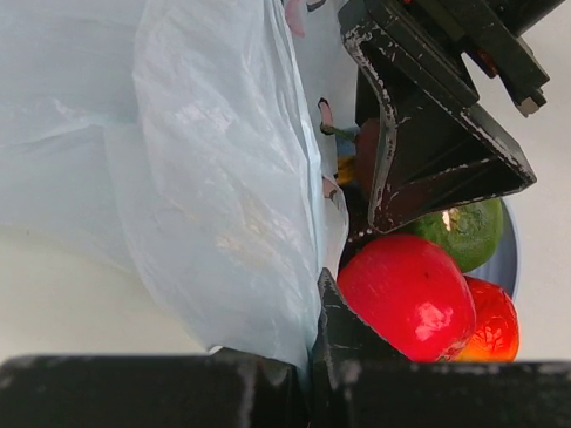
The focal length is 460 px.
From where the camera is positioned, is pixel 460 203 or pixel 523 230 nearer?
pixel 460 203

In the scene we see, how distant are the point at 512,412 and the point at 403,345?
191 millimetres

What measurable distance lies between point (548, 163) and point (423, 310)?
190 mm

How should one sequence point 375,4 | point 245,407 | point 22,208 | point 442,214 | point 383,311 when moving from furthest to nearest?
point 22,208
point 442,214
point 383,311
point 375,4
point 245,407

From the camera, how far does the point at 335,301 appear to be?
0.11m

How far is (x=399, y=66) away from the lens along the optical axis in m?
0.13

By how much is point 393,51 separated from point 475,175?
0.245 ft

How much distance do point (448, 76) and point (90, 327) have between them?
292 mm

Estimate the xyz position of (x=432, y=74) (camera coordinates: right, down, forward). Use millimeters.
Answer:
(43, -41, 132)

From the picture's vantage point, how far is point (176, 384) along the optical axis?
0.03 metres

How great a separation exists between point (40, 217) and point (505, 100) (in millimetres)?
331

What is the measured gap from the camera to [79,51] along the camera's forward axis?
28.2cm

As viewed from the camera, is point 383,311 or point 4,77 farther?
point 4,77

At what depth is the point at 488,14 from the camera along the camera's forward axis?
0.473 feet

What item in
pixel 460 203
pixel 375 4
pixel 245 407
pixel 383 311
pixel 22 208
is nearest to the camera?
pixel 245 407

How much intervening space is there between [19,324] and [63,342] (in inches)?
1.26

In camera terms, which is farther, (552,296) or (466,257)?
(552,296)

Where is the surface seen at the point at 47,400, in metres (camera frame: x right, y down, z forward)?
(-0.017, 0.013, 0.034)

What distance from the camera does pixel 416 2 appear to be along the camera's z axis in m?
0.14

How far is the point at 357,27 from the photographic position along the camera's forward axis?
0.407 feet

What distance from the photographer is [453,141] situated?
6.49 inches

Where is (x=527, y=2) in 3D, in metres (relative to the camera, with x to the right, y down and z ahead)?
(0.082, -0.072, 0.150)

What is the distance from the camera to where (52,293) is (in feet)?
1.06
